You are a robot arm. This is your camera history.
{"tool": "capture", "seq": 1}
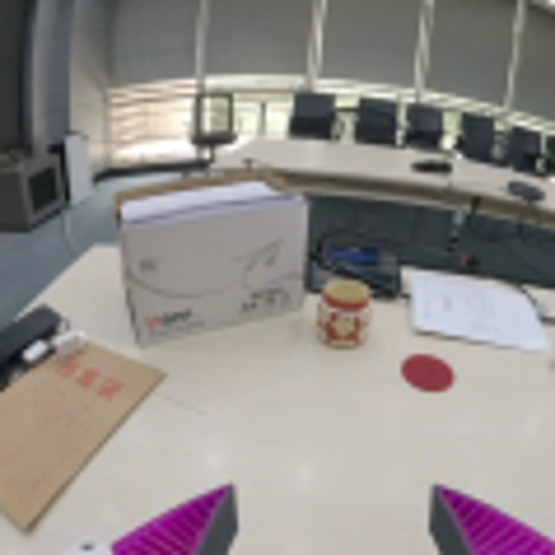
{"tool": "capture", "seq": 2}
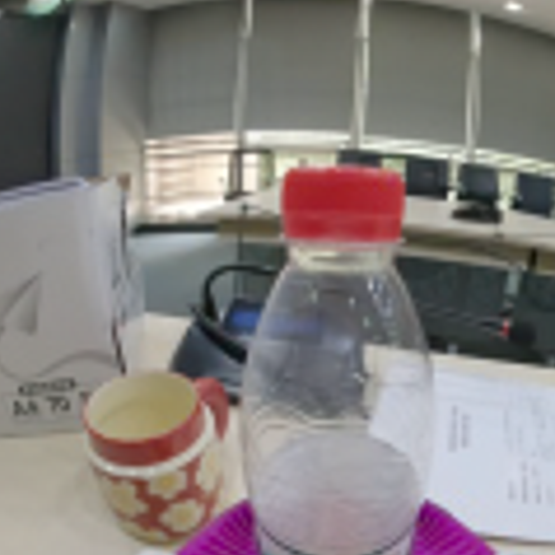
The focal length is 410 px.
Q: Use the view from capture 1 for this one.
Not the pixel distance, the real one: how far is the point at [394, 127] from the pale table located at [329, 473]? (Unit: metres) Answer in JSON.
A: {"estimate_m": 4.68}
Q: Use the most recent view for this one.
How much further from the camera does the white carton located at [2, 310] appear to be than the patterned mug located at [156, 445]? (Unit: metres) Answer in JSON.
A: {"estimate_m": 0.07}
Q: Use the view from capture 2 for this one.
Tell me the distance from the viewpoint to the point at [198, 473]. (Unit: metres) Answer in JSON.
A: {"estimate_m": 0.22}
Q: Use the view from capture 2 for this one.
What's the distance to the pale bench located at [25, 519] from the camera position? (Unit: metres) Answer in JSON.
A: {"estimate_m": 0.23}
